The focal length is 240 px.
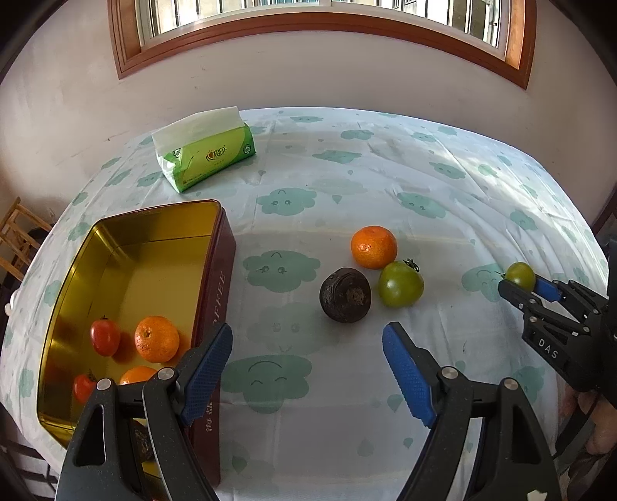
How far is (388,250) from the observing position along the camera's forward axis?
18.7cm

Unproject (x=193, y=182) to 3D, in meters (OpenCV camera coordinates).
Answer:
(-0.157, -0.110, 0.289)

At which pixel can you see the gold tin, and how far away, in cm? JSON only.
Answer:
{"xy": [154, 246], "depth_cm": 22.9}

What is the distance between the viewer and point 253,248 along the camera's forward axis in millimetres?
225

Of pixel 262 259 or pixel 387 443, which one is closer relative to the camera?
pixel 387 443

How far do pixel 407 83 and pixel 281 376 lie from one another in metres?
0.84

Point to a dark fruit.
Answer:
(142, 443)

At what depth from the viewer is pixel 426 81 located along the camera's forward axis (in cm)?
53.3

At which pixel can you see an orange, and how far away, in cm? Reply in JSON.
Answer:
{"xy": [136, 376], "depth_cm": 12.1}

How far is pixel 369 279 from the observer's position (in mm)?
201

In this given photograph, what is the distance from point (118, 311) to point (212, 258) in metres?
0.14

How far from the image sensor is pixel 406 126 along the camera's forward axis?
1.408 feet

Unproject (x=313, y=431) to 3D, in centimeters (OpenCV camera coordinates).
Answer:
(0.5, 11.4, 13.1)

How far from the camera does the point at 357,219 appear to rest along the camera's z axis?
24.6cm

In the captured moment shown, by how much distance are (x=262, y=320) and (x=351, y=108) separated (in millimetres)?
749

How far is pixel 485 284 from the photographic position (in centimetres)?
19.4

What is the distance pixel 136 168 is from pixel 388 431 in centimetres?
55.4

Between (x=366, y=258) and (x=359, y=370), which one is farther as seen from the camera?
(x=366, y=258)

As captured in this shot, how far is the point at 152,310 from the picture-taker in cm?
18.3

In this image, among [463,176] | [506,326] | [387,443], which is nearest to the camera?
[387,443]
